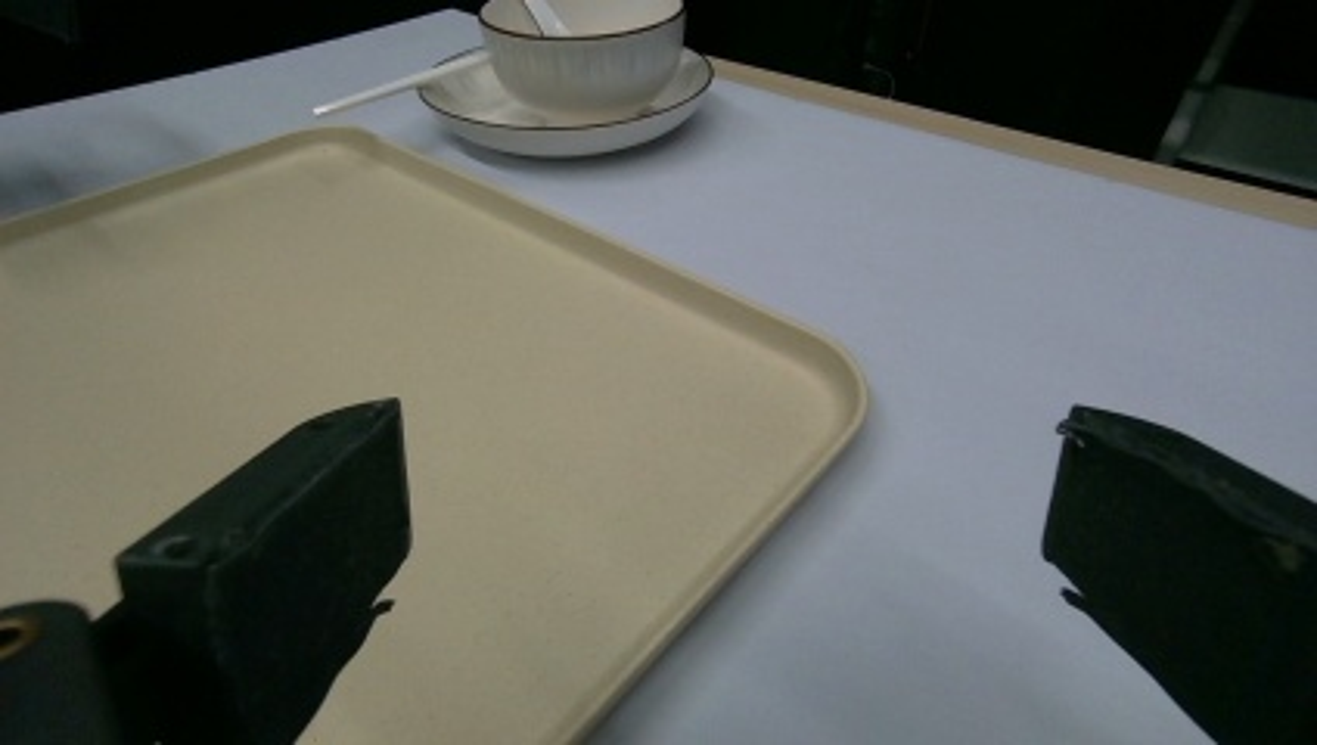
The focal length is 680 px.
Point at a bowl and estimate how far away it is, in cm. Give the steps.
Location: (591, 72)
Opposite edges: (492, 58), (678, 58)
Size in the image = 678 - 492 = 186 px
True size ≈ 10.4 cm
Distance = focal length · true size / size in the image = 680 · 10.4 / 186 = 38.0 cm
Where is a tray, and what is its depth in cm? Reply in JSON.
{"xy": [302, 277], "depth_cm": 30.0}
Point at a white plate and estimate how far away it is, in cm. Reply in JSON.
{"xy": [495, 125], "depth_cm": 36.6}
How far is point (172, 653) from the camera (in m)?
0.06
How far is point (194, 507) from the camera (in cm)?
6.5
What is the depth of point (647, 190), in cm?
35.7
